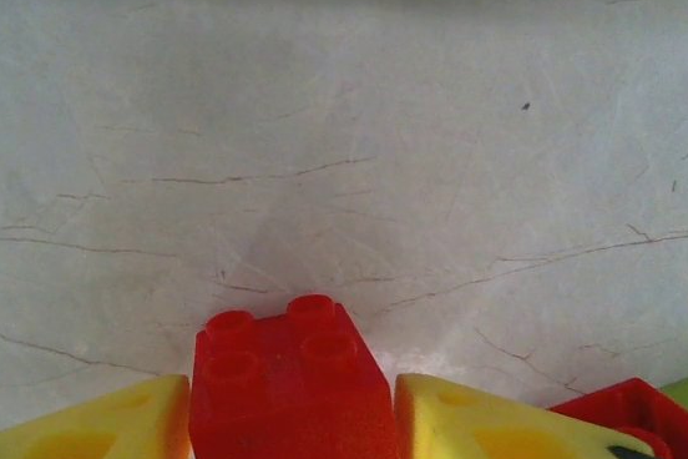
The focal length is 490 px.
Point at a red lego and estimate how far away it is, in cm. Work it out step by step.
Position in the image: (293, 419)
Edges: (190, 419), (391, 400)
Apparent span = sqrt((391 - 190)**2 + (419 - 400)**2) = 202 px
Actual span ~ 3.2 cm
Depth = focal length * actual span / apparent span = 490 * 3.2 / 202 = 7.8 cm
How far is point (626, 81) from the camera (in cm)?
10.2
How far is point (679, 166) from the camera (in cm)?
10.9
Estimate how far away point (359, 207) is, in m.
0.101
